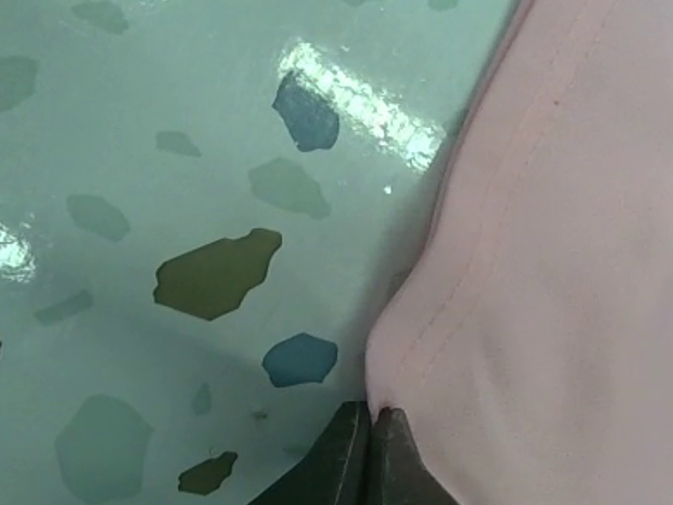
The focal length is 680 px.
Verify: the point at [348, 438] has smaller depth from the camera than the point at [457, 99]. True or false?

true

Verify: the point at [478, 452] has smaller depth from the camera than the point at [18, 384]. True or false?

false

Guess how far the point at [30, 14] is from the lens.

123 millimeters

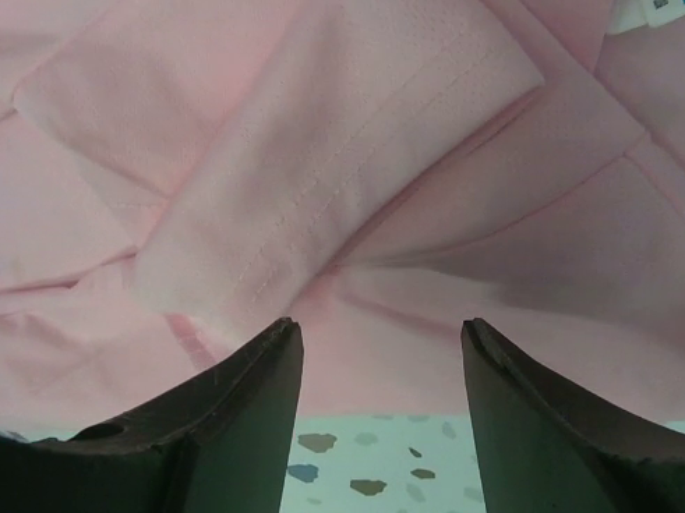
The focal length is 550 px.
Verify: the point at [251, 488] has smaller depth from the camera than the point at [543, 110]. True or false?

true

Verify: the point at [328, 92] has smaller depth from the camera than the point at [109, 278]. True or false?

true

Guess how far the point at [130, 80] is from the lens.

177 millimeters

